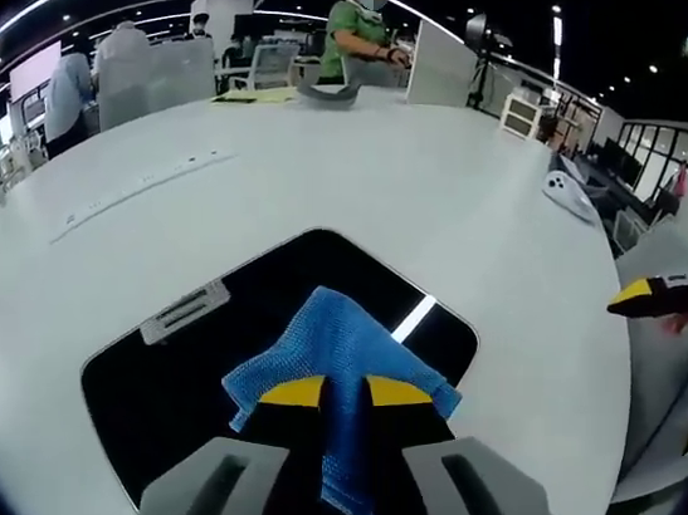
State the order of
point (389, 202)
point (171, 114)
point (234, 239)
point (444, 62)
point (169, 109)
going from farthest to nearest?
point (444, 62)
point (169, 109)
point (171, 114)
point (389, 202)
point (234, 239)

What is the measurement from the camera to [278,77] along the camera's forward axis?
2.234 m

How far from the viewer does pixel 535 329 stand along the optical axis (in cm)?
17.6

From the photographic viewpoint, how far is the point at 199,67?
68.6cm

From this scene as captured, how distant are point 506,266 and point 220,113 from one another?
0.655 meters

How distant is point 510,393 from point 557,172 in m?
0.505

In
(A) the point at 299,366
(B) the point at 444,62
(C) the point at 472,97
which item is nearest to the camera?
(A) the point at 299,366

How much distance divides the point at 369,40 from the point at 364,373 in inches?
64.05

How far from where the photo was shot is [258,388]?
0.106 m

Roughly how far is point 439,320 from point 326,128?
0.426 meters

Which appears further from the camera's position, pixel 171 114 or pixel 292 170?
pixel 171 114

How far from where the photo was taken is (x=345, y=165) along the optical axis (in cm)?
34.0

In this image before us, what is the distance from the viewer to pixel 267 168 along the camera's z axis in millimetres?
311

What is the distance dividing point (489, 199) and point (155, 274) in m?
0.409

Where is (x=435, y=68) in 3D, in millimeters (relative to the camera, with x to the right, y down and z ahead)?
(395, -804, 870)

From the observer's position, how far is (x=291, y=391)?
0.095 metres

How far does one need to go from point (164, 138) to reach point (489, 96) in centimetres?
198.3

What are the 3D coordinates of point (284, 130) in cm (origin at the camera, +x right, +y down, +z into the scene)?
(-10.6, -23.3, 43.7)

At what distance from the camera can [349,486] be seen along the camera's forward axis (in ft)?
0.266

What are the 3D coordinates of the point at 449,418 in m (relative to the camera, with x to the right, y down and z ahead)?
(0.061, 0.093, 0.124)

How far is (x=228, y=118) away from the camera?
1.612ft

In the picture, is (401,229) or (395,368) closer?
(395,368)

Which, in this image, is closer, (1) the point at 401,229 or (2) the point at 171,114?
(1) the point at 401,229
